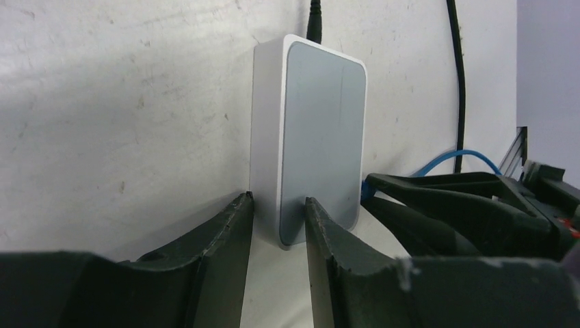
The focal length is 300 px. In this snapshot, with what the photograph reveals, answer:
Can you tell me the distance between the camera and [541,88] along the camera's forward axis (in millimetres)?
554

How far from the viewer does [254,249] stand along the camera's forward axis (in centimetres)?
16.0

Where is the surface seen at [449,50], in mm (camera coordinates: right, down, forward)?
(173, -126, 315)

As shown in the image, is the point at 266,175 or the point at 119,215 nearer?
the point at 119,215

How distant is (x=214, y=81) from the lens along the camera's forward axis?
0.135 metres

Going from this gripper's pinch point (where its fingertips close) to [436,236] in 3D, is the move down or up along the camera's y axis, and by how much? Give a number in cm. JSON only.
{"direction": "down", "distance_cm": 2.1}

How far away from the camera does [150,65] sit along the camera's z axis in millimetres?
116

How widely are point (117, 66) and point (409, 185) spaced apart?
0.170 m

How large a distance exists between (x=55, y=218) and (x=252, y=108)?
9.2 cm

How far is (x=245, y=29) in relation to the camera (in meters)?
0.143

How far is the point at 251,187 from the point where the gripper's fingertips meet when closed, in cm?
1.6

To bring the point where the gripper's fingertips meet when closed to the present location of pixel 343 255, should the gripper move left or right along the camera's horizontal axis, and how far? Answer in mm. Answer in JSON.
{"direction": "right", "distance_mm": 19}

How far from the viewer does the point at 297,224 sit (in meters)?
0.147

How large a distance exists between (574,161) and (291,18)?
700 mm

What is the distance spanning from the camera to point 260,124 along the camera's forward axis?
14.5cm

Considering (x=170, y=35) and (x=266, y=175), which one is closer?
(x=170, y=35)

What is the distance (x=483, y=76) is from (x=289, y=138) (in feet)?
1.279

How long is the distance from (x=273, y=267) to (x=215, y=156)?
76 millimetres

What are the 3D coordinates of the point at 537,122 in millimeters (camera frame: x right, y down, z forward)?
(501, -91, 587)

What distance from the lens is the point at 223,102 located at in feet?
0.457

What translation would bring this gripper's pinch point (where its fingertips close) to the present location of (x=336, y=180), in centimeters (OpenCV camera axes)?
(3.2, -1.0, 1.6)

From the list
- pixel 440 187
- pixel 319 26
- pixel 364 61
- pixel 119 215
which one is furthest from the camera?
pixel 364 61

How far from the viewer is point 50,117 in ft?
0.316

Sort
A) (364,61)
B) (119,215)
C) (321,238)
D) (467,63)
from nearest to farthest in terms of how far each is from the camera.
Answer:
(321,238) < (119,215) < (364,61) < (467,63)

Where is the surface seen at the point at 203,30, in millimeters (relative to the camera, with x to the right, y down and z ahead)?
(-37, -60, 129)

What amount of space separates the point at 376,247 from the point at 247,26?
19.7 cm

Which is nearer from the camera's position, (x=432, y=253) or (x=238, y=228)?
(x=238, y=228)
